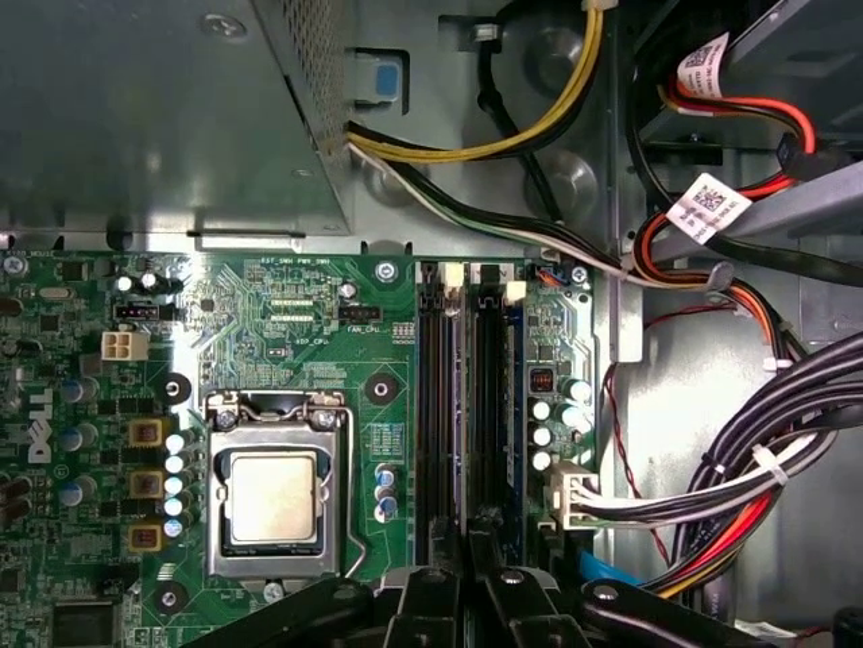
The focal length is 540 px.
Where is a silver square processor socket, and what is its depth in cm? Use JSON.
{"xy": [274, 485], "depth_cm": 18.9}
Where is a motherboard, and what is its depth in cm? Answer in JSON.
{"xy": [235, 428], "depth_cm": 19.0}
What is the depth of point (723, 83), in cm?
15.1
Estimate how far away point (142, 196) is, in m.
0.153
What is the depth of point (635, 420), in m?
0.219
